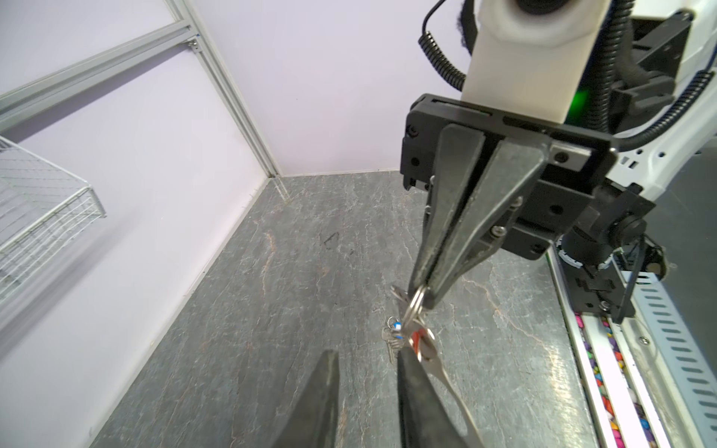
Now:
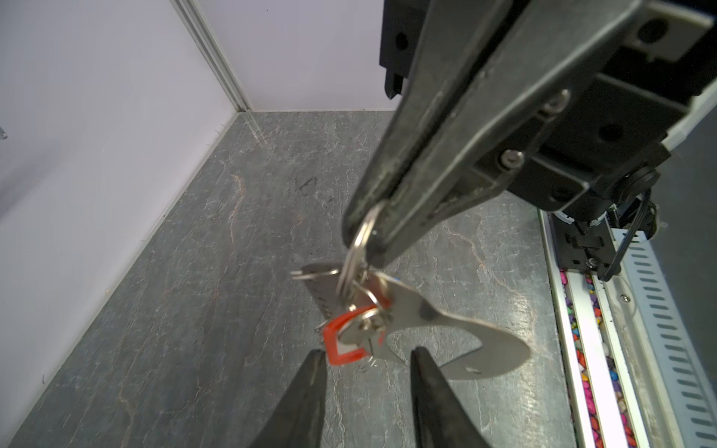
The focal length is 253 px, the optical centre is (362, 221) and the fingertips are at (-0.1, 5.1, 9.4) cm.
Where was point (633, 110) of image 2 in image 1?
[564, 197]
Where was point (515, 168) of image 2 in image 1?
[501, 236]
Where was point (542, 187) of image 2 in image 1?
[524, 244]
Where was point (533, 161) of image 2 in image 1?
[514, 229]
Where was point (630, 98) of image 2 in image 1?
[560, 191]
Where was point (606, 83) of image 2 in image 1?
[544, 184]
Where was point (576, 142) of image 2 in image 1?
[538, 215]
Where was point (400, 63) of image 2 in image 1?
[414, 173]
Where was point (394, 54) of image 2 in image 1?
[410, 168]
